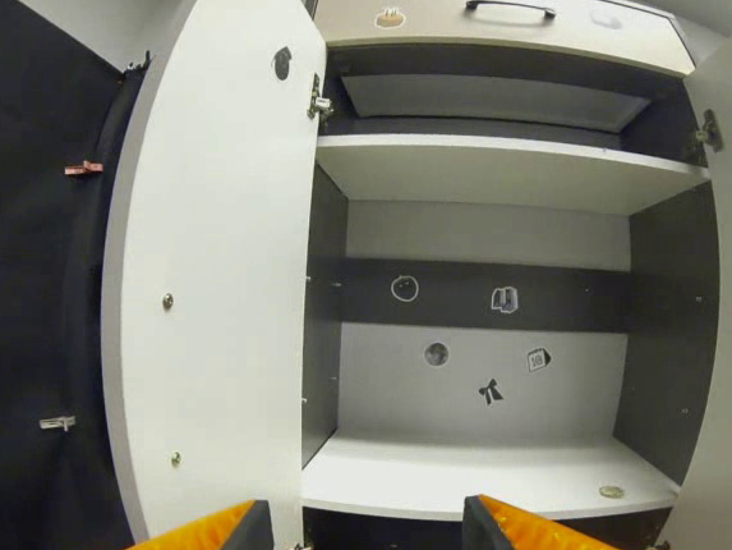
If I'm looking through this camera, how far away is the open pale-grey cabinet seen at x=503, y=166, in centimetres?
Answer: 47.0cm
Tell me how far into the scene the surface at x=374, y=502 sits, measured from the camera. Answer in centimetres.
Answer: 38.4cm
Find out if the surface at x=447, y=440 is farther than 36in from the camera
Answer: no
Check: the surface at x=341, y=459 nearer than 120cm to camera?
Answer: yes
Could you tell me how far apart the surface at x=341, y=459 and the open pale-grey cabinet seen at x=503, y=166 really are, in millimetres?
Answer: 487mm
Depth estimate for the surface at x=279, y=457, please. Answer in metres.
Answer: 0.341m
